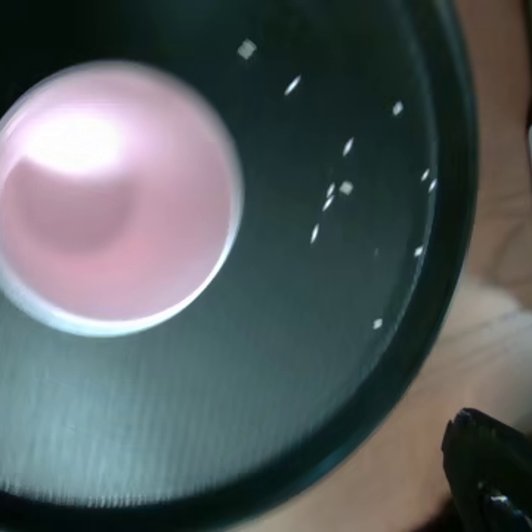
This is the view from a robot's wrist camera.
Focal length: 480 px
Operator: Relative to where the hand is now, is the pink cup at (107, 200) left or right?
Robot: Left
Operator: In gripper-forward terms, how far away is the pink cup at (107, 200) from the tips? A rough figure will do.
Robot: About 13 cm
